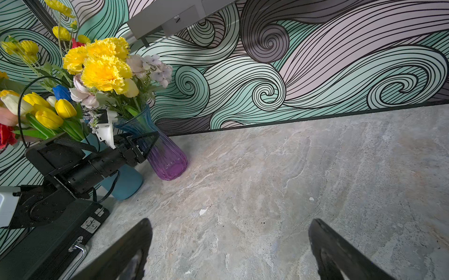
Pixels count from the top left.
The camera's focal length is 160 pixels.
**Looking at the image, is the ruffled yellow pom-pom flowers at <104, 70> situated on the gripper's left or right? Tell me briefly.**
Left for the ruffled yellow pom-pom flowers at <104, 70>.

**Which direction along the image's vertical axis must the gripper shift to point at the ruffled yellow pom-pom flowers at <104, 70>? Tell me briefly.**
Should be up.

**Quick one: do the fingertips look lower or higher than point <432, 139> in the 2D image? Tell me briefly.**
In the 2D image, the fingertips appear lower than point <432, 139>.

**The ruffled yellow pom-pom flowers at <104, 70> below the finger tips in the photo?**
No.

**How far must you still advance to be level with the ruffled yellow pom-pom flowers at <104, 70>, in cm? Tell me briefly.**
Still 24.5 centimeters.

